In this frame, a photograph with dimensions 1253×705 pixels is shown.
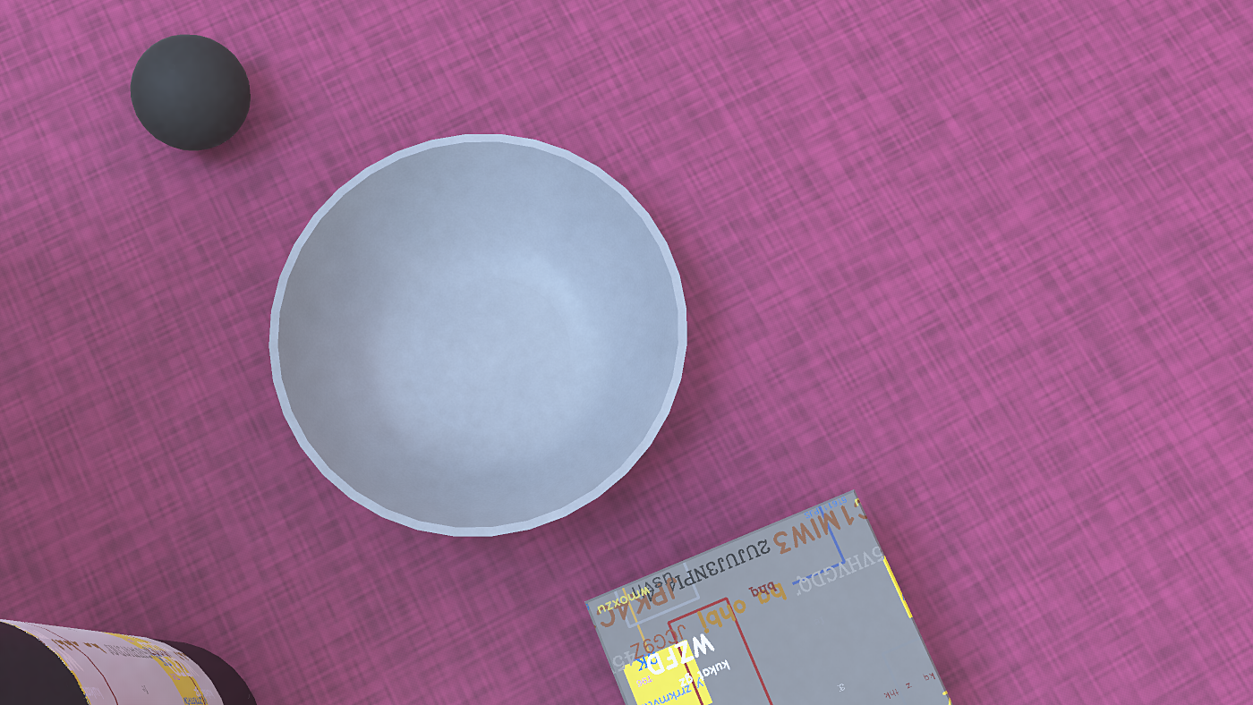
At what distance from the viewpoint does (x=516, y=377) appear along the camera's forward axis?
1.617 feet

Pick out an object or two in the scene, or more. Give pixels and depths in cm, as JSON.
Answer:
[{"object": "ball", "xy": [190, 92], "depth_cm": 48.2}]

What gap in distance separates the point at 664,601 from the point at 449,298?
0.15 m

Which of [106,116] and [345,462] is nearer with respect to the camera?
[345,462]

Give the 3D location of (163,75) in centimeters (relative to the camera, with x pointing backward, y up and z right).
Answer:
(-48.2, 9.9, -16.6)

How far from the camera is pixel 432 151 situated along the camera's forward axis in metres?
0.48

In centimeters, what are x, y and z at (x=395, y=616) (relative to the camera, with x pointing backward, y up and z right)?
(-47.5, -9.4, -8.2)

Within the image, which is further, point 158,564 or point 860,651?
point 158,564

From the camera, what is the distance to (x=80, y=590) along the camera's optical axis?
18.82 inches

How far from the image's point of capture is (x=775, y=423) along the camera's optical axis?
49.3 centimetres

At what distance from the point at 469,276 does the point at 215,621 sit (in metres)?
0.15

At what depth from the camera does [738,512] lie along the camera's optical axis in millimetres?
484

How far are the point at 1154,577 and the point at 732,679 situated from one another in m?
0.17

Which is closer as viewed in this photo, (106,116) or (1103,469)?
(1103,469)

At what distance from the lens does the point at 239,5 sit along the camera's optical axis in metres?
0.54

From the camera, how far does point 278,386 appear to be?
0.45 metres

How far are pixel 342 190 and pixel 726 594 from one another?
0.19 metres

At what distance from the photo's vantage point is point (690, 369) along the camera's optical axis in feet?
1.63
